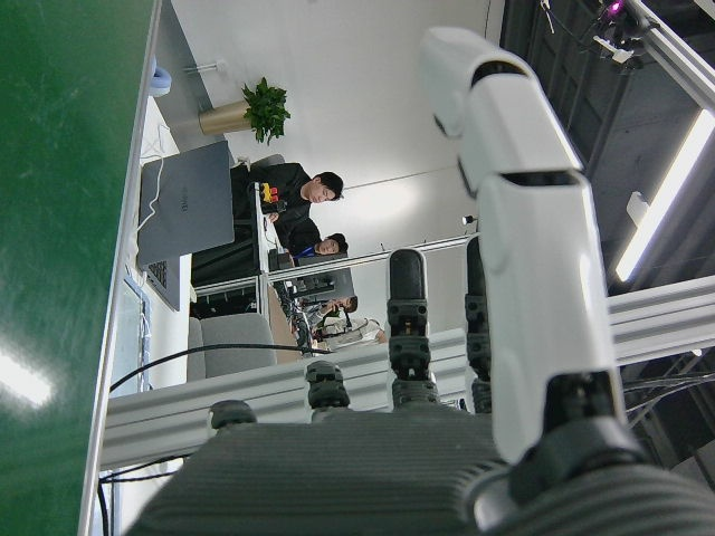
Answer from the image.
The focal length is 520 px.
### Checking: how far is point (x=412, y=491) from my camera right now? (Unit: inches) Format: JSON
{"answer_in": 3.6}

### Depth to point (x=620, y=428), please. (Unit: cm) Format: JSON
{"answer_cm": 8.4}

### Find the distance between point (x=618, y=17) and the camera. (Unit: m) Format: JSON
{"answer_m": 0.778}

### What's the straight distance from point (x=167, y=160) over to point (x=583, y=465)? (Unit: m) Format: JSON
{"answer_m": 1.369}

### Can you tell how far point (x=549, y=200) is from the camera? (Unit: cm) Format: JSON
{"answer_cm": 9.6}

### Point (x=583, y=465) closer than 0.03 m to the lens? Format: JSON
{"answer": false}

